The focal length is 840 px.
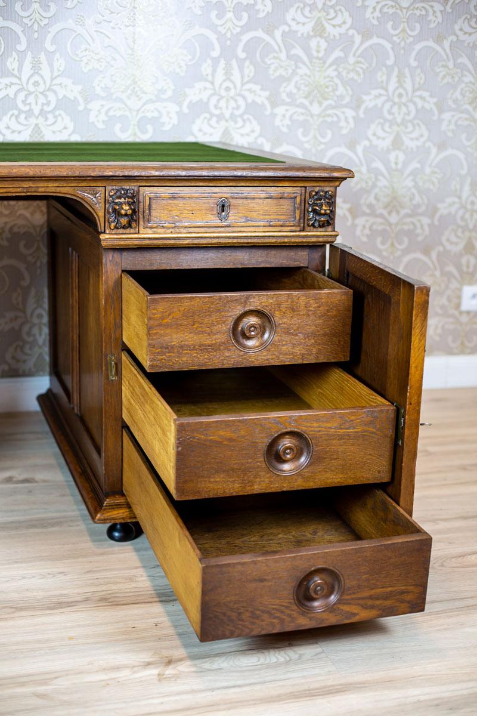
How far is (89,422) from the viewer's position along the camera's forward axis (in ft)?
5.54

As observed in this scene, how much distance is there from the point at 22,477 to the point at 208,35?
3.92 ft

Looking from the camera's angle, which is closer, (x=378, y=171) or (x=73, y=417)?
(x=73, y=417)

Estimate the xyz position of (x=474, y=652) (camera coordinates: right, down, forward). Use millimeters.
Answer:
(344, 429, 1230)

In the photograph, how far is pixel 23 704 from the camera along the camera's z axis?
3.57ft

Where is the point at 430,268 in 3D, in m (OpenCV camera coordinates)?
(0.56, -0.26, 2.47)

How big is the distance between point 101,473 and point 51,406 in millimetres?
625

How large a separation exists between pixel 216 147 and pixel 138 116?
29 centimetres

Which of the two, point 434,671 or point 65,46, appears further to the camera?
point 65,46

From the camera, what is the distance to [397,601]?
45.8 inches

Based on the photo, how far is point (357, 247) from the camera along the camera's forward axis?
2416 mm

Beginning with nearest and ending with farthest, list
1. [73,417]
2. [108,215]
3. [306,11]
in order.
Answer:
[108,215], [73,417], [306,11]

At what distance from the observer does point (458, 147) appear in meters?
2.40

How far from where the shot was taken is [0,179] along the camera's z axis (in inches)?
52.7

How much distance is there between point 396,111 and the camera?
233cm

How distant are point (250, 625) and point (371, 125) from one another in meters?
1.60

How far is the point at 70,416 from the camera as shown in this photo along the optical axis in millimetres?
1888

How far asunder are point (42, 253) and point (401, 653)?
1418mm

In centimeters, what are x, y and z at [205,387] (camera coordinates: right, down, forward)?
(-7, 6, 166)

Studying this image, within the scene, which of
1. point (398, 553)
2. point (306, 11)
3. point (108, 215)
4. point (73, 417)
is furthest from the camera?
point (306, 11)

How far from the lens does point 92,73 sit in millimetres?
2092

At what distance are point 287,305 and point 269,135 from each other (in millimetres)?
1074

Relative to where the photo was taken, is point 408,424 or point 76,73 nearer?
point 408,424
